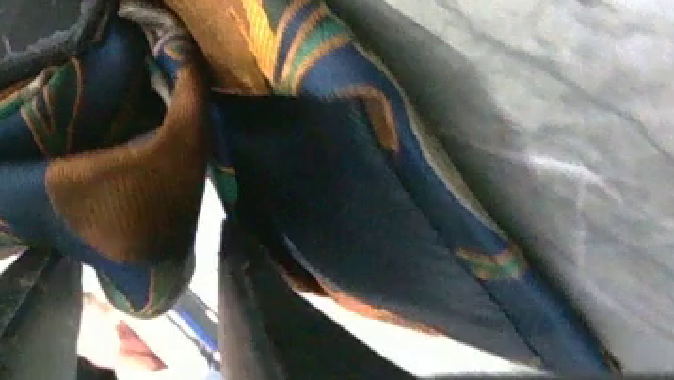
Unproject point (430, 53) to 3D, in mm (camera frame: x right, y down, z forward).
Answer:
(10, -15, 93)

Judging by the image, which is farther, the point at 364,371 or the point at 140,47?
the point at 140,47

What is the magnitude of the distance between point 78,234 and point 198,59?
1.15 inches

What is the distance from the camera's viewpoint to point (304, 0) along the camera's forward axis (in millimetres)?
95

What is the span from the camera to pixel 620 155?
84 millimetres

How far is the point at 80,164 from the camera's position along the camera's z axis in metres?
0.10

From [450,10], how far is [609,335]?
50mm

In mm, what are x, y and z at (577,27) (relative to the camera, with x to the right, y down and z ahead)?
(20, -14, 75)

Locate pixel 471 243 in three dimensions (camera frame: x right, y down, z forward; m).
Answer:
(0.015, 0.006, 0.103)

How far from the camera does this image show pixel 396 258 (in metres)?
0.11

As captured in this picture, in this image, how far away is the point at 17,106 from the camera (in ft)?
0.34

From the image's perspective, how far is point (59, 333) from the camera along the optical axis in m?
0.10

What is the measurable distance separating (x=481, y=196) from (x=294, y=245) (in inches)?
1.25

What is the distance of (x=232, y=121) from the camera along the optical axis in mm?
116

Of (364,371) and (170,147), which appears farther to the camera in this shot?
(170,147)

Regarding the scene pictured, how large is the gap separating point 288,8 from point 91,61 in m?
0.03

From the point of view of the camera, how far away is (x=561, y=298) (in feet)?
0.36

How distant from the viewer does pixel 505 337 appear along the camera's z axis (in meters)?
0.11

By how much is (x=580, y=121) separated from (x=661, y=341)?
0.03 m
